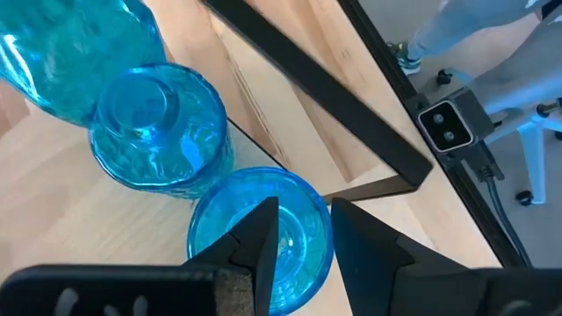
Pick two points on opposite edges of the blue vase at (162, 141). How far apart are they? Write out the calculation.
Actual size ≈ 5.8 cm
Endpoints: (153, 191), (176, 65)
Size in pixels = √((176 - 153)² + (191 - 65)²) = 128 px
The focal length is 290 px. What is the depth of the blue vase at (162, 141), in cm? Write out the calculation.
Depth = focal length · actual size / size in pixels = 290 · 5.8 / 128 = 13.1 cm
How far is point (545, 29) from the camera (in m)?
0.751
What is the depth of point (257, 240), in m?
0.070
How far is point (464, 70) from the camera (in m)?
1.252
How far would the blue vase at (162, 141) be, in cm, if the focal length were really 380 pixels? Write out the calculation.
Depth = focal length · actual size / size in pixels = 380 · 5.8 / 128 = 17.2 cm
